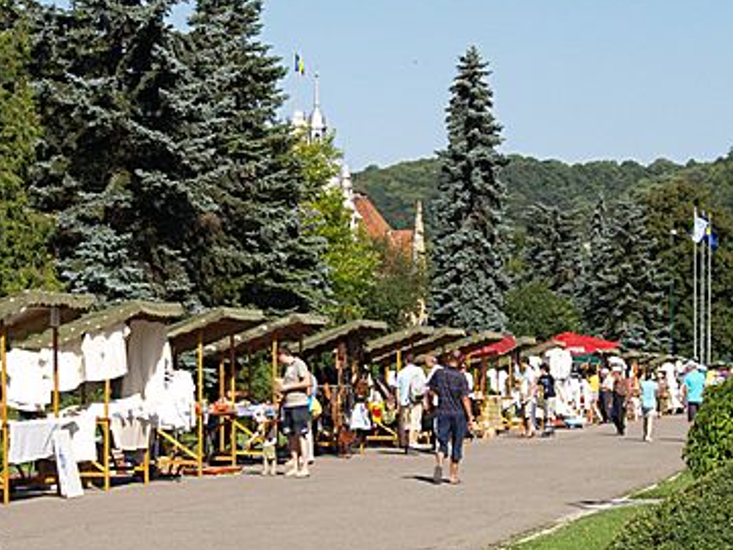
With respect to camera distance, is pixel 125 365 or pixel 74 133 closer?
pixel 125 365

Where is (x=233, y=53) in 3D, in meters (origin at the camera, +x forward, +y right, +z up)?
(52.30, -3.90, 6.46)

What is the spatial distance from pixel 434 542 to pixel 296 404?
1055 cm

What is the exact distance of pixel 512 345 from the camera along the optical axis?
5176 centimetres

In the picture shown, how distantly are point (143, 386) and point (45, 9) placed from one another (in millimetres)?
18226

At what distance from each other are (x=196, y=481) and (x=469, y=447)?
43.8ft

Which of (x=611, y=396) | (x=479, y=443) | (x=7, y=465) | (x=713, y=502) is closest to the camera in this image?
(x=713, y=502)

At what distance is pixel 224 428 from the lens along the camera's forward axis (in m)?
32.6

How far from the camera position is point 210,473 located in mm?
29386

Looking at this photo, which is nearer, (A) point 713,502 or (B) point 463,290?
(A) point 713,502

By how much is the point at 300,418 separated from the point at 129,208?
1748cm

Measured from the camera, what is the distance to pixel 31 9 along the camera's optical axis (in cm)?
4391

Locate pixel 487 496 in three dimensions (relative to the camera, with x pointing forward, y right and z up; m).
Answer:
(24.36, 1.65, -3.01)

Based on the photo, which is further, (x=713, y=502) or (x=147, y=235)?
(x=147, y=235)

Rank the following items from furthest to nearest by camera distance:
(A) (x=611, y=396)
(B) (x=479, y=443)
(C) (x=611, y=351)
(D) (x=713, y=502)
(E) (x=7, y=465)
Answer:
(C) (x=611, y=351)
(A) (x=611, y=396)
(B) (x=479, y=443)
(E) (x=7, y=465)
(D) (x=713, y=502)

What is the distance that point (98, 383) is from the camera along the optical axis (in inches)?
1192

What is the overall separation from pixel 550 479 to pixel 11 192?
60.4 feet

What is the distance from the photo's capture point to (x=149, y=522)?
20.0m

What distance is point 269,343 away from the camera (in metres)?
33.0

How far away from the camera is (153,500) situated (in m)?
23.5

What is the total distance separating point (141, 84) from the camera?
4341 centimetres

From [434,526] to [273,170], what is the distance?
33.2 metres

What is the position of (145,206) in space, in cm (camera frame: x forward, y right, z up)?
(4481, -556, 172)
